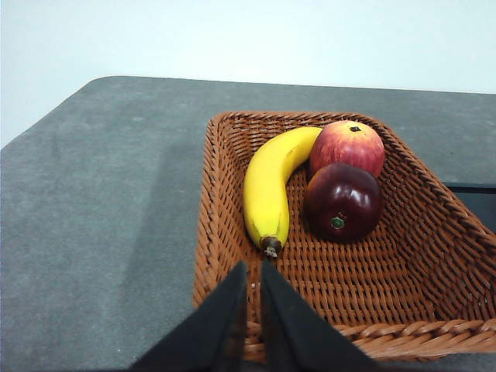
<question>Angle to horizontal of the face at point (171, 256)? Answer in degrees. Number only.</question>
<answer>0</answer>
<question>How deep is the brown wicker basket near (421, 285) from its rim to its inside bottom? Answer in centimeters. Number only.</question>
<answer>5.3</answer>
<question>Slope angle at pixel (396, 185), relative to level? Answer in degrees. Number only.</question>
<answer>66</answer>
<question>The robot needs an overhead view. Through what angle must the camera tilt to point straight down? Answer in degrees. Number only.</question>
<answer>57</answer>
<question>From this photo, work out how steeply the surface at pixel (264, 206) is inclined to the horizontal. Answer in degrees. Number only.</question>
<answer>7</answer>
